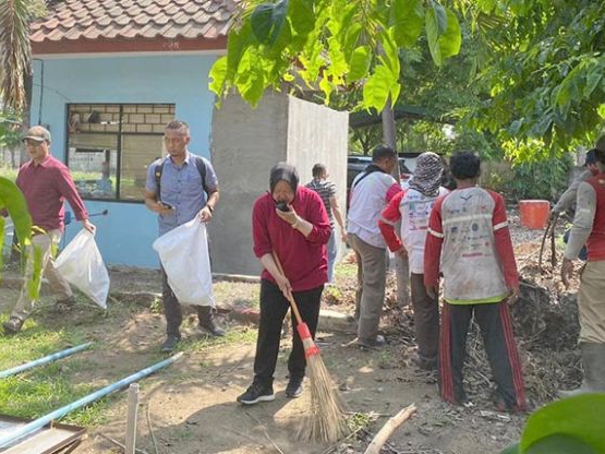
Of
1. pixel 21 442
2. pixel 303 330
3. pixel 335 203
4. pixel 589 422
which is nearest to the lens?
pixel 589 422

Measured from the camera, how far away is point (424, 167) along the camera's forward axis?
5.31 meters

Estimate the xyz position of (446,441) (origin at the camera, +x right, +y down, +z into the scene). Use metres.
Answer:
(0.82, 1.23, 4.18)

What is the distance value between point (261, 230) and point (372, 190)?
1537 millimetres

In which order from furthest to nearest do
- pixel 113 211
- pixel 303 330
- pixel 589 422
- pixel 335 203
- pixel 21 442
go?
pixel 113 211, pixel 335 203, pixel 303 330, pixel 21 442, pixel 589 422

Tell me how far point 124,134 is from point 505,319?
18.5 feet

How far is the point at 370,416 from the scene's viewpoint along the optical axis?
14.8 ft

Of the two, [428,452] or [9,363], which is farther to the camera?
[9,363]

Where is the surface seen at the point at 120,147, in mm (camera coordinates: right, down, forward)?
(-2221, -964, 8804)

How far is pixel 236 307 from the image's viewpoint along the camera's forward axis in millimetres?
6787

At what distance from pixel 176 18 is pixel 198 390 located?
15.6 feet

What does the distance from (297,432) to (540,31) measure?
11.0 ft

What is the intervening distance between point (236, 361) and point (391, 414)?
1.51 metres

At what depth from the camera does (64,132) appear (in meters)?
8.88

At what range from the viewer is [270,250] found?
4.57m

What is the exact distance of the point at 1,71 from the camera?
7.36 meters

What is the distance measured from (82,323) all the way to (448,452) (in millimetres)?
3796

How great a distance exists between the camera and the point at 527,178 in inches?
797

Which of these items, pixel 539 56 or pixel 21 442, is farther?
pixel 539 56

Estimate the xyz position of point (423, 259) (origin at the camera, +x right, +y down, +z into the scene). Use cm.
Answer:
(85, 23, 515)

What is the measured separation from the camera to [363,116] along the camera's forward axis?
17200 mm

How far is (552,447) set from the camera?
400 millimetres
